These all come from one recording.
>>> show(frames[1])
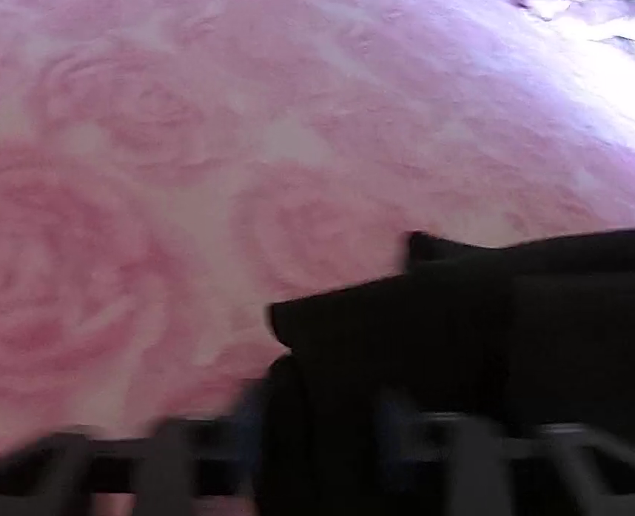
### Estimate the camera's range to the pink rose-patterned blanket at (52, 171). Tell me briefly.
22.1cm.

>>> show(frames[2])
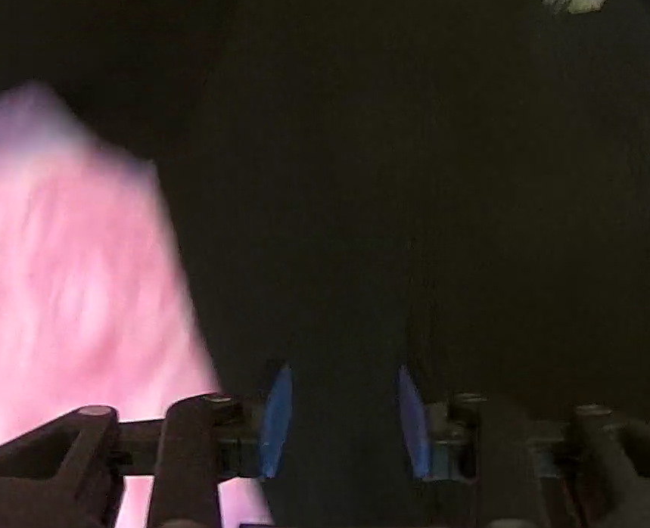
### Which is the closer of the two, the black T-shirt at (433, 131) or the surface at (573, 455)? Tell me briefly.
Looks like the surface at (573, 455).

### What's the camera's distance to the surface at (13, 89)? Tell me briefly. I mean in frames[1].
Close to 25.0cm.

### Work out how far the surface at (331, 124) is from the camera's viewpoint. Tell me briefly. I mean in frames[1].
34.3cm from the camera.

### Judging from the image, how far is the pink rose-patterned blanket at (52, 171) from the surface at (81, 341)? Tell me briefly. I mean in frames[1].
It comes to 9.1cm.

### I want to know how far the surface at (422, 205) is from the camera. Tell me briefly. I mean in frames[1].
Approximately 31.5cm.

